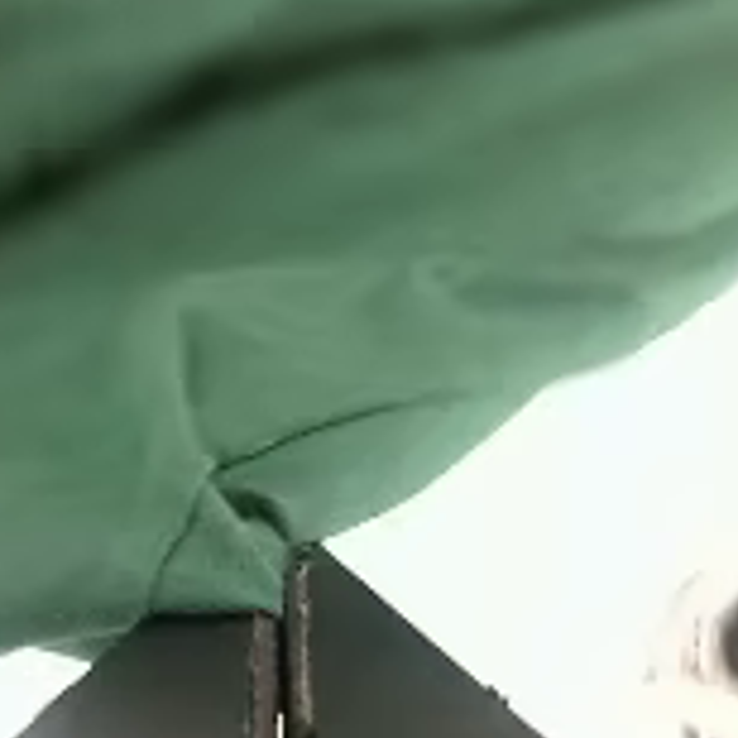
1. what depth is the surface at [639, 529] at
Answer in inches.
Approx. 23.0 in
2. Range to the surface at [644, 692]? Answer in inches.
Approx. 24.2 in
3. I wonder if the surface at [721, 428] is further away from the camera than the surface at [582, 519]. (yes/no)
Yes
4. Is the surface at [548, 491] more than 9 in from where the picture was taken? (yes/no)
Yes
